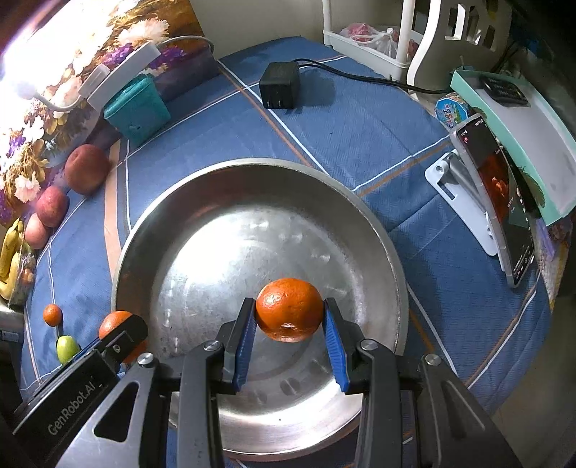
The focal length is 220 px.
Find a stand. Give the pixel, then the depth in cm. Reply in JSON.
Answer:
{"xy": [455, 190], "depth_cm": 17.1}

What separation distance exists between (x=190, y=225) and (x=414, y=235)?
0.199 meters

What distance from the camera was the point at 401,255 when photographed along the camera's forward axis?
0.539ft

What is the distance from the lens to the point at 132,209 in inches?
8.14

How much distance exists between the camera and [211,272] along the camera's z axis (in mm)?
180

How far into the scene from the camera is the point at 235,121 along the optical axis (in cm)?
22.9

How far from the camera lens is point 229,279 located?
17.6 centimetres

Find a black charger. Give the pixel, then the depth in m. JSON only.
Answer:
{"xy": [280, 85], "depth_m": 0.193}

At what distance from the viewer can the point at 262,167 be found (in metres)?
0.166

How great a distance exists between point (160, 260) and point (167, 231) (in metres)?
0.027

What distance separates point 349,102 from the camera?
0.221 m

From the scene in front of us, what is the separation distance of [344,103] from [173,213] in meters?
0.228

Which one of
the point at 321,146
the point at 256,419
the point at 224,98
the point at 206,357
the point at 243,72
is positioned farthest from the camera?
the point at 243,72

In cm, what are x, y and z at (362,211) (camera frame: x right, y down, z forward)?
(5.2, -2.4, 14.4)

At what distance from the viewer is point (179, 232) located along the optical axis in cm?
18.5

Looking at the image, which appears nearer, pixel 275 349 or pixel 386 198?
pixel 275 349

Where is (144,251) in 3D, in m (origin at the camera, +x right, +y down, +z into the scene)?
(-0.130, 0.004, 0.170)

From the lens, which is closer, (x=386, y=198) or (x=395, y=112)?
(x=386, y=198)

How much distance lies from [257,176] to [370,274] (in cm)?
11.6
